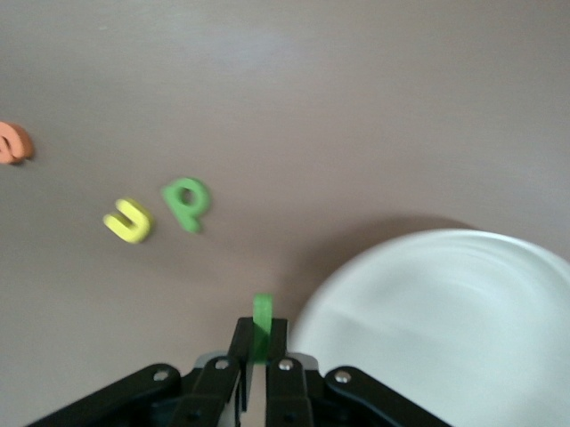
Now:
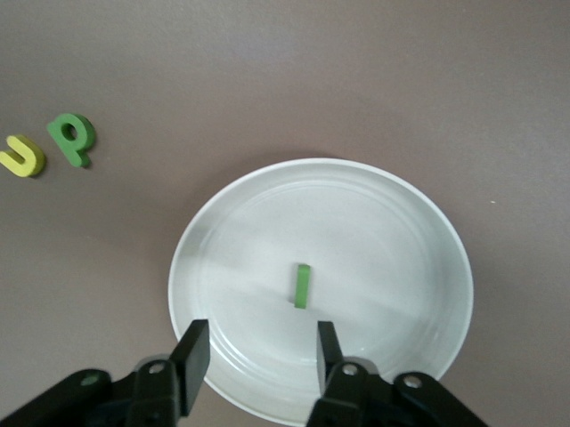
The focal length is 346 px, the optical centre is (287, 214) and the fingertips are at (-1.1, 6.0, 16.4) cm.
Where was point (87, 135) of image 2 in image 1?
[203, 200]
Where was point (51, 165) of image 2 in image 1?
[159, 231]
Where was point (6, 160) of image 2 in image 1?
[114, 225]
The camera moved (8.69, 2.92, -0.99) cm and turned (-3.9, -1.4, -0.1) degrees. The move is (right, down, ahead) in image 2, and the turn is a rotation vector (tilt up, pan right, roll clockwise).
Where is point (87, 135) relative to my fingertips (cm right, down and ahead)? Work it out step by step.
Same point in image 1: (203, 200)
Lens distortion: small
With the camera's turn undone = (203, 200) rotated by (3.9, 1.4, 0.1) degrees = (212, 176)
Parallax in x = 212 - 87 = 125 px
Pixels from centre = 212 - 287 = -75 px
Depth = (focal length · move right - pixels from centre · move ahead) / parallax = (346 · 8.69 - (-75) · (-0.99)) / 125 = (3006.74 - 74.25) / 125 = 2932.49 / 125 = 23.5 cm
Right of the camera ≈ -13.7 cm
Down from the camera ≈ -5.5 cm
Offset = (right, down, depth) - fingertips = (-13.7, -5.5, 23.5) - (-1.1, 6.0, 16.4) = (-12.6, -11.5, 7.1) cm
Between the fingers? no
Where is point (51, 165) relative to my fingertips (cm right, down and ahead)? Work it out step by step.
Same point in image 1: (159, 231)
Lens distortion: small
With the camera's turn undone = (159, 231) rotated by (3.9, 1.4, 0.1) degrees = (169, 207)
Parallax in x = 169 - 51 = 118 px
Pixels from centre = 169 - 287 = -118 px
Depth = (focal length · move right - pixels from centre · move ahead) / parallax = (346 · 8.69 - (-118) · (-0.99)) / 118 = (3006.74 - 116.82) / 118 = 2889.92 / 118 = 24.5 cm
Right of the camera ≈ -16.9 cm
Down from the camera ≈ -3.5 cm
Offset = (right, down, depth) - fingertips = (-16.9, -3.5, 24.5) - (-1.1, 6.0, 16.4) = (-15.8, -9.5, 8.1) cm
Between the fingers? no
